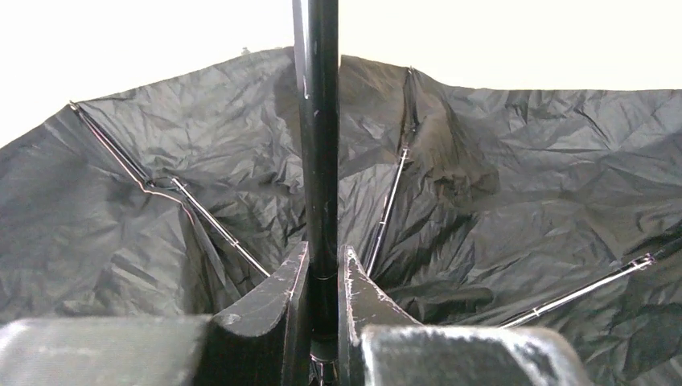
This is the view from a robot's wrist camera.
What's the range from the camera to the point at (300, 23)? (in centimeters) Leave out the unit. 6.1
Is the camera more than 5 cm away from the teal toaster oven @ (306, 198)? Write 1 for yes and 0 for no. not in the image
The point at (34, 77) further away than the point at (425, 314)? Write 1 for yes and 0 for no. 1
